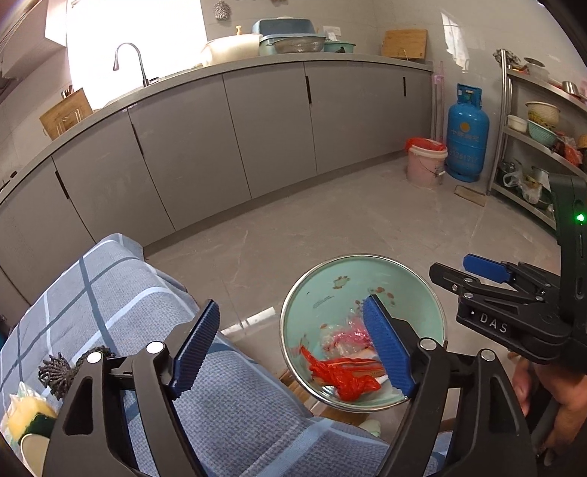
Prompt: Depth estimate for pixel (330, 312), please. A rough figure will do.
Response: 40 centimeters

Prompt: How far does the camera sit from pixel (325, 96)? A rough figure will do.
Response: 104 centimeters

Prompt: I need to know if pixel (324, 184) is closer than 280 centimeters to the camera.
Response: yes

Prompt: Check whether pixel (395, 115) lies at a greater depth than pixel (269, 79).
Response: yes

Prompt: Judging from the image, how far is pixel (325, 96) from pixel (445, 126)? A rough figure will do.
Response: 109 centimeters

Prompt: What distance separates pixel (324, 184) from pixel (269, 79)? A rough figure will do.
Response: 69 centimeters

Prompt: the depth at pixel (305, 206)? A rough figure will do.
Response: 120 centimeters

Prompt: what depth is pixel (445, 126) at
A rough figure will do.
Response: 137 centimeters

